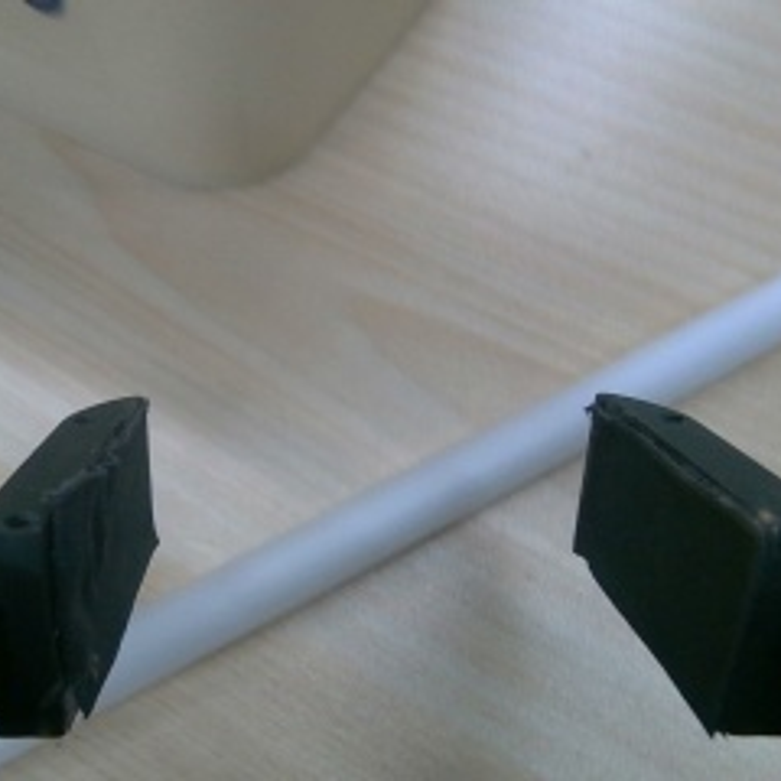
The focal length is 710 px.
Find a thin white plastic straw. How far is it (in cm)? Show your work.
Location: (460, 479)
Edge pixels: (444, 454), (474, 512)
Size in pixels = √((474 − 444)² + (512 − 454)²) = 65 px
Physical size ≈ 1.2 cm
Distance from the camera = focal length × physical size ÷ size in pixels = 710 × 1.2 ÷ 65 = 13.1 cm
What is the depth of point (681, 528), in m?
0.076
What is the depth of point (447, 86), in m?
0.178
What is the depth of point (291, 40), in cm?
13.6
